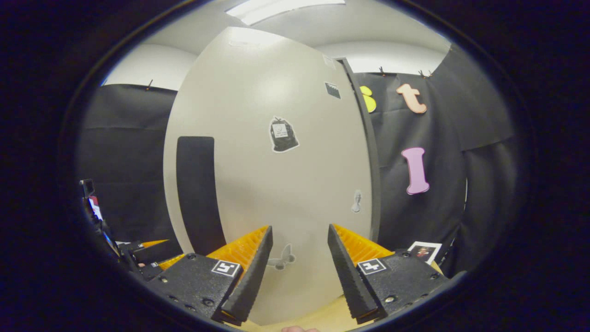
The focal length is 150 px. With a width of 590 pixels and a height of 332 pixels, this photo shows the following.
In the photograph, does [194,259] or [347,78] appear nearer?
[194,259]

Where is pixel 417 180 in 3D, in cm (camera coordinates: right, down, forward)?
(66.8, 7.2, 60.8)

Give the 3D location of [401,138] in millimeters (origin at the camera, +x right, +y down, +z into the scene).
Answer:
(609, -206, 678)

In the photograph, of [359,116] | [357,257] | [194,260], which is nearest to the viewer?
[194,260]

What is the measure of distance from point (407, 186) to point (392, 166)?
160mm

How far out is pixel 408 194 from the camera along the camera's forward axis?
25.18 inches

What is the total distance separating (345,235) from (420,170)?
80.5 cm

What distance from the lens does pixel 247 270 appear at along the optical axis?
67 mm

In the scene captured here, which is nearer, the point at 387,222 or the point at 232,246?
the point at 232,246

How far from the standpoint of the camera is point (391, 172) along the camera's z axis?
0.701 meters

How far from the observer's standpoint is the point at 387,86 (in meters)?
0.701

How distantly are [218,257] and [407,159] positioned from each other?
2.939ft

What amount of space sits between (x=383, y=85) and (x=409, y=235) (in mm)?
1112

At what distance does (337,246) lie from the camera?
0.103 meters

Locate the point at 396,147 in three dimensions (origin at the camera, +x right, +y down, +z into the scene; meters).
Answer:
(0.571, -0.143, 0.693)

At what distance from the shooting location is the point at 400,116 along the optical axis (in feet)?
2.212

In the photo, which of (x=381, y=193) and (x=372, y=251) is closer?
(x=372, y=251)

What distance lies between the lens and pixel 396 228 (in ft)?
2.169

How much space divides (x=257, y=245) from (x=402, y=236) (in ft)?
3.112

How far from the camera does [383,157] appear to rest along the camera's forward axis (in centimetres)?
72.8

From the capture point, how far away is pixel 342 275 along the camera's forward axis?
7.3cm

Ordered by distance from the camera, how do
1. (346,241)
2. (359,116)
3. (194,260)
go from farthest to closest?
1. (359,116)
2. (346,241)
3. (194,260)

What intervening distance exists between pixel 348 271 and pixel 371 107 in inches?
37.98
